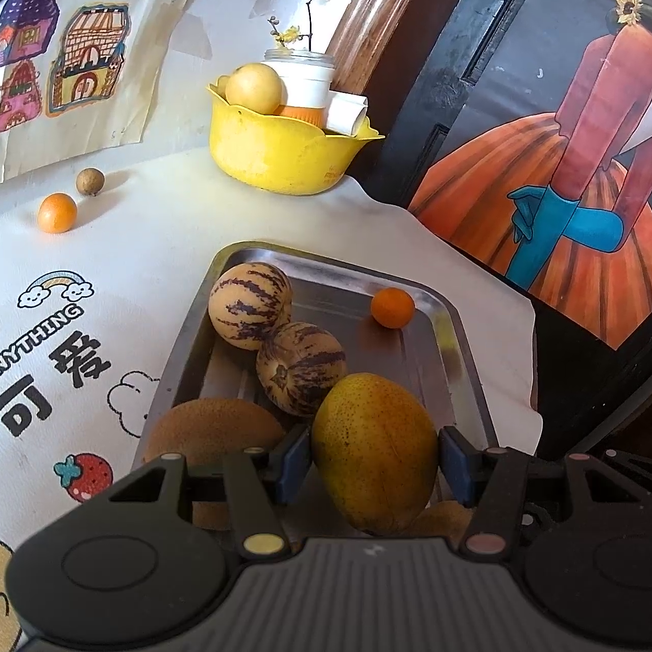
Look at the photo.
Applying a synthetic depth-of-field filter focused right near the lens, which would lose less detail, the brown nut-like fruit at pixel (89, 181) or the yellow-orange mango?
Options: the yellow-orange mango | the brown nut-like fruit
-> the yellow-orange mango
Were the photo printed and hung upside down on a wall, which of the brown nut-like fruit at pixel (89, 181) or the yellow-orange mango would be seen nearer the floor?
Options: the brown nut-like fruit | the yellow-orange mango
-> the brown nut-like fruit
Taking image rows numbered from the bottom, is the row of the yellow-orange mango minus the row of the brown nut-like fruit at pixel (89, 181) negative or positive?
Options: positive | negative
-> negative
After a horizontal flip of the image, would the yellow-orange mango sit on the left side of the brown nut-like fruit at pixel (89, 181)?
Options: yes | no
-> yes
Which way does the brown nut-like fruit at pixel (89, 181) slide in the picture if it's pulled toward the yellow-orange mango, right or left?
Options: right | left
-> right
